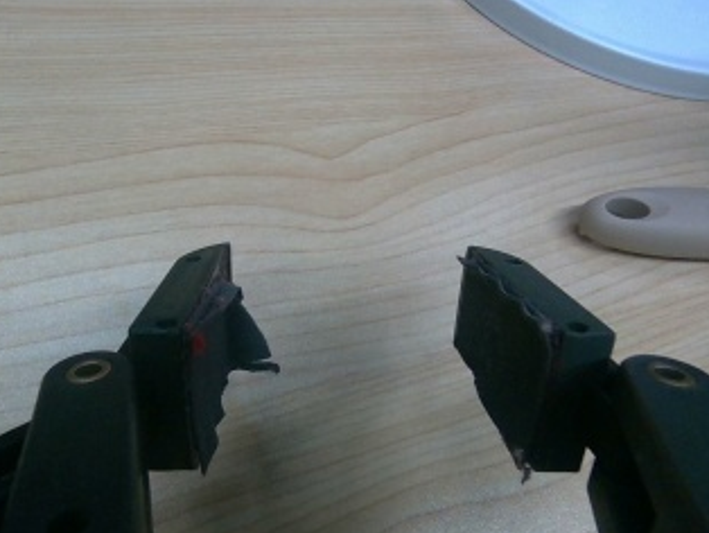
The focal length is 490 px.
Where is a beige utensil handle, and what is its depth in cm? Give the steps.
Position in the image: (667, 222)
Opposite edges: (679, 188), (679, 256)
Size in the image = 256 - 188 = 68 px
Real size ~ 2.2 cm
Depth = focal length * real size / size in the image = 490 * 2.2 / 68 = 15.9 cm
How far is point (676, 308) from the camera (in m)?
0.153
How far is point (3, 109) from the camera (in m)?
0.161
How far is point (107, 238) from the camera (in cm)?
14.3
